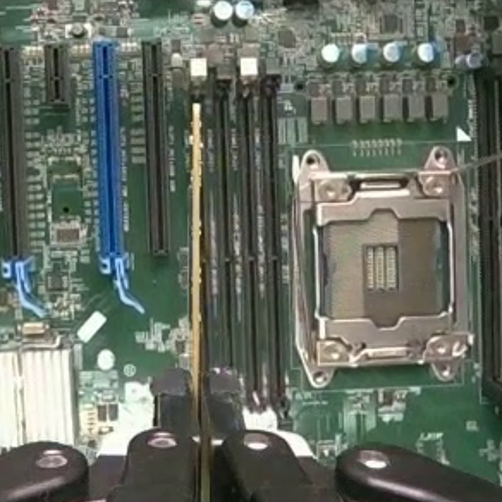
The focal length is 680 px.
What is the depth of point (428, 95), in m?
0.291
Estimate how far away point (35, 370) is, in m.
0.289
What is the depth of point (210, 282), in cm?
29.4
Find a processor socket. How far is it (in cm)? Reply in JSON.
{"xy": [380, 267], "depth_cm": 29.5}
